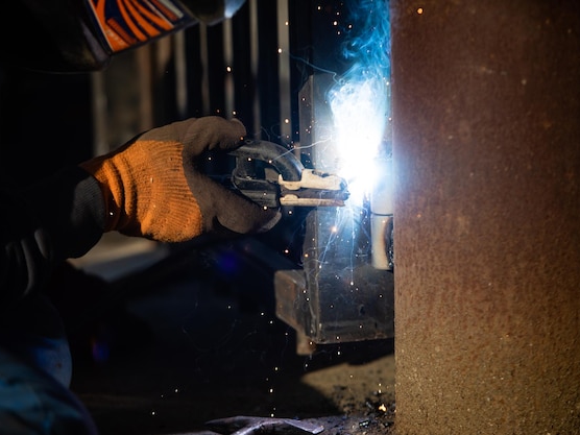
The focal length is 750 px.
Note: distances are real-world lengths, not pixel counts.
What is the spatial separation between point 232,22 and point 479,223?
6.28 feet

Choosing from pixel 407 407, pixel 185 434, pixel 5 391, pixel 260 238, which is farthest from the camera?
pixel 260 238

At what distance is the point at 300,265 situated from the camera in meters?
2.64

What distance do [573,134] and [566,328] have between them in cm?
39

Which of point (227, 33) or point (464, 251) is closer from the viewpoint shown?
point (464, 251)

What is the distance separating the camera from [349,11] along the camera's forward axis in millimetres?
2206

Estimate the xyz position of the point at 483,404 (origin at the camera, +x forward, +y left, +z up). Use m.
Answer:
(1.57, -0.41, -0.39)

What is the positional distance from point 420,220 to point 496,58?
36 centimetres

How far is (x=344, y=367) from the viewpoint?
2.83 metres

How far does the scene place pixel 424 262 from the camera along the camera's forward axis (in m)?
1.59

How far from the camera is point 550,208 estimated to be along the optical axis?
1.48 meters

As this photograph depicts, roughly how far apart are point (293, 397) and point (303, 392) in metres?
0.06

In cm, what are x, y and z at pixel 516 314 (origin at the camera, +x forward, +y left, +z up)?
(151, -46, -20)

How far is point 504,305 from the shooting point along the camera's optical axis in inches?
59.7

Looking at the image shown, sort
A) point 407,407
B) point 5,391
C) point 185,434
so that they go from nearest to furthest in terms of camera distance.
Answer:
1. point 5,391
2. point 407,407
3. point 185,434

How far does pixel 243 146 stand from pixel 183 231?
29 centimetres

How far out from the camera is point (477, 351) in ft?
5.08

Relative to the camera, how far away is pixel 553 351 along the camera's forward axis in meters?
1.52

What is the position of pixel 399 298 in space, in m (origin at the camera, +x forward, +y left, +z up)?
(1.67, -0.24, -0.18)

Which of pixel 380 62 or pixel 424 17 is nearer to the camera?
pixel 424 17

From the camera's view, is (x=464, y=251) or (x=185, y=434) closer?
(x=464, y=251)

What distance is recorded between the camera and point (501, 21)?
1.45 meters

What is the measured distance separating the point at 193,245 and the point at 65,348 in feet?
4.92
